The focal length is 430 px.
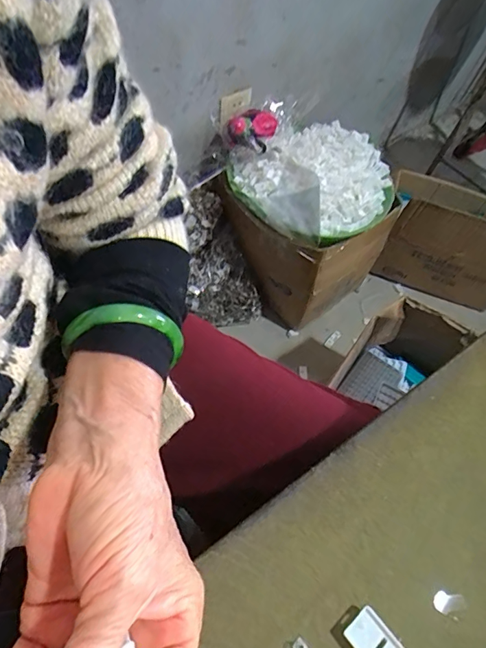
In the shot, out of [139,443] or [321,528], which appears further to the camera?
[321,528]

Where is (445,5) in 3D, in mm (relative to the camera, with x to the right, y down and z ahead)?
(573, -899, 1204)

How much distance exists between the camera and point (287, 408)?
36.0 cm

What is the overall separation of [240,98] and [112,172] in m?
0.829

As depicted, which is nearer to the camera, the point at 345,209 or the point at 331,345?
the point at 345,209

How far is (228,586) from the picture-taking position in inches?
9.19

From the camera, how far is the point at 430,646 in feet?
0.755

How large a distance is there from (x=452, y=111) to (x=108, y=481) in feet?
6.864

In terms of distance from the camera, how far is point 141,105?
269mm

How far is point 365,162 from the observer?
1015mm

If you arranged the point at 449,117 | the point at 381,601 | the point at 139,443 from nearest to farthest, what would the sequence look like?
1. the point at 139,443
2. the point at 381,601
3. the point at 449,117

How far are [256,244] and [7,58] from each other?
0.860 metres

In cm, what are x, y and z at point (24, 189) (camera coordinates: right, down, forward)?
(-9.8, -6.0, 19.1)

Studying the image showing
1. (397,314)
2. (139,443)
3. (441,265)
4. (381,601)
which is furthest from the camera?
(441,265)

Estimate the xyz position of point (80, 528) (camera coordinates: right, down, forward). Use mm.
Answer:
(-66, 83, 172)

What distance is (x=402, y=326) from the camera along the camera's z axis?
92.6cm

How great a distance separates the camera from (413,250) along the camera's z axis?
115.7 centimetres

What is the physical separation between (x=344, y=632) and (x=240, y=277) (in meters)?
0.929

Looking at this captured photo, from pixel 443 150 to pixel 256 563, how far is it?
57.65 inches

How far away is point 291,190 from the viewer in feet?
3.092

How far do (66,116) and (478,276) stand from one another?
3.818 feet

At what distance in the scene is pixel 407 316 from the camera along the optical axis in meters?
0.907

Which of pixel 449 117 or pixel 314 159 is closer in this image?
pixel 314 159
